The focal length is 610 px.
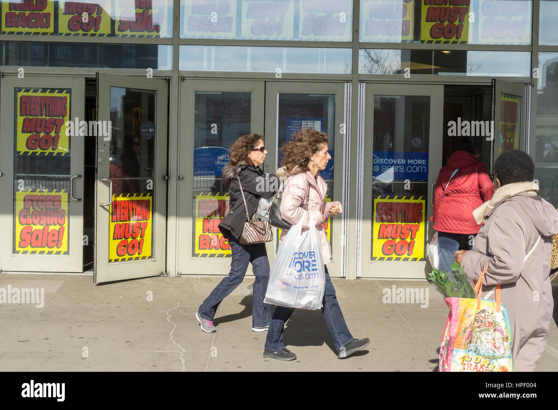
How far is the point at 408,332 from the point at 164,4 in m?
4.72

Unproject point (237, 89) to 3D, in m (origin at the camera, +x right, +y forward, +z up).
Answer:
(-0.50, 7.32, 1.38)

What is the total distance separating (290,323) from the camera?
18.7 feet

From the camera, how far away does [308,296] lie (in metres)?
4.27

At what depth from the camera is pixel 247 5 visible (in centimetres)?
732

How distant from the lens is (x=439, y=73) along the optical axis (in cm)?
740

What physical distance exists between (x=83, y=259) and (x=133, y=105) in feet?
6.58

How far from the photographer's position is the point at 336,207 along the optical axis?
4.36 m

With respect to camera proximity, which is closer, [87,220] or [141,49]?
[141,49]

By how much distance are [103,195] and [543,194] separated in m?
5.28

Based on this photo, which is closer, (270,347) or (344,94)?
(270,347)

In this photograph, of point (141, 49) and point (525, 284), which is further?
point (141, 49)

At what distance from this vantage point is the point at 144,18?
7.30 meters

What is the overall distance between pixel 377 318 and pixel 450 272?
260 cm

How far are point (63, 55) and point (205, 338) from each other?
410cm

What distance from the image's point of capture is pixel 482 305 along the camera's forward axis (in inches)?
117

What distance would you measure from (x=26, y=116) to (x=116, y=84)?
1.27 meters

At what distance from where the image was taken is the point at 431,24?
7.39 m

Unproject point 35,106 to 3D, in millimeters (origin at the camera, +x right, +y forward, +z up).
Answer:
(-2921, 7324, 1186)

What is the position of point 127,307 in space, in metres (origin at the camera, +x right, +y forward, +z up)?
(-1.53, 6.14, -1.03)

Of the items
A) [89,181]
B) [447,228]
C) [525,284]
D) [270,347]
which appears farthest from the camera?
[89,181]

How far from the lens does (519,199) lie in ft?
10.2

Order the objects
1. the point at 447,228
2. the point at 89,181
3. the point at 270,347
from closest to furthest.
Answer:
1. the point at 270,347
2. the point at 447,228
3. the point at 89,181
